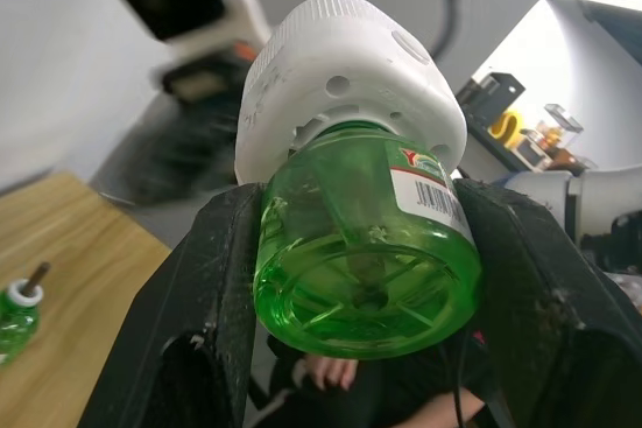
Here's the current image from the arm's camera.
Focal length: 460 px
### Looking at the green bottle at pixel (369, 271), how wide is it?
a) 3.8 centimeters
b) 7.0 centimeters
a)

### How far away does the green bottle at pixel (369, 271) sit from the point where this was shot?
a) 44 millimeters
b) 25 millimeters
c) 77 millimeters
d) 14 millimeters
c)

